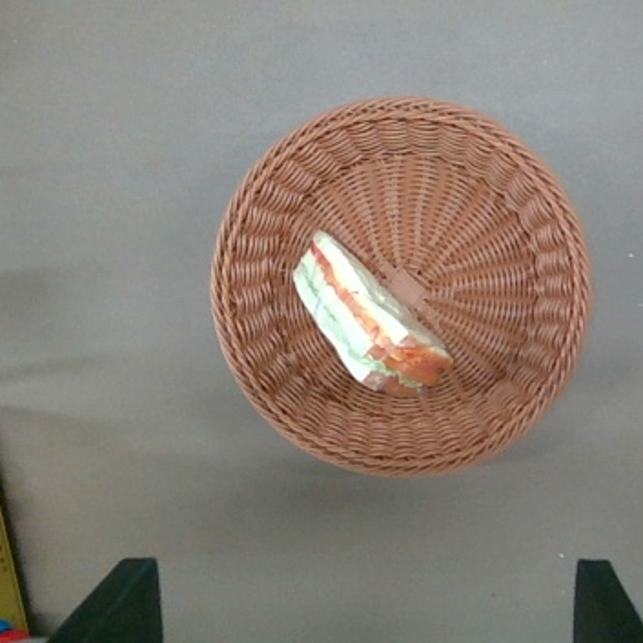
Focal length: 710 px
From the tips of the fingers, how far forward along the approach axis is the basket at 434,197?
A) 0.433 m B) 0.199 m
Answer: A
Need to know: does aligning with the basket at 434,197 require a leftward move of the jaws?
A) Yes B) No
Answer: B
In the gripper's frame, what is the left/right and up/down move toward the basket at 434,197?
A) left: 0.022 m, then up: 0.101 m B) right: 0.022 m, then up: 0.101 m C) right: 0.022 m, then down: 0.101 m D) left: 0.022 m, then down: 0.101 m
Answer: B
